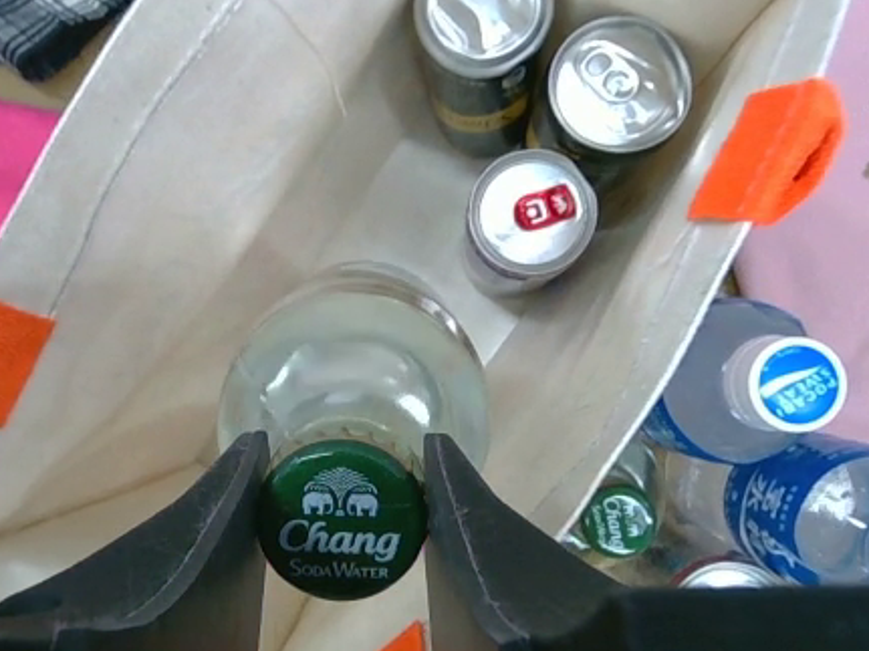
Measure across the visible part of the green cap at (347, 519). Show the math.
Physical span ≈ 2.2 cm
Edge pixels: (259, 519), (426, 519)
Span in the image = 426 − 259 = 167 px
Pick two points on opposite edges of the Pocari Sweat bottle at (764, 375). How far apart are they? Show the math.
Physical span ≈ 5.7 cm
Edge pixels: (716, 460), (796, 321)
Span in the image = √((796 − 716)² + (460 − 321)²) = 160 px
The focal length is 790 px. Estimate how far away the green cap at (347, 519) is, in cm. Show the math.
Depth = focal length × physical span / span in the image = 790 × 2.2 / 167 = 10.4 cm
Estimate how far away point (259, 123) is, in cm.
28.1
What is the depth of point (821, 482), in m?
0.282
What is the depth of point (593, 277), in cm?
35.8
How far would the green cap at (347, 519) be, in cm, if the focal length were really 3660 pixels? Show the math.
Depth = focal length × physical span / span in the image = 3660 × 2.2 / 167 = 48.2 cm
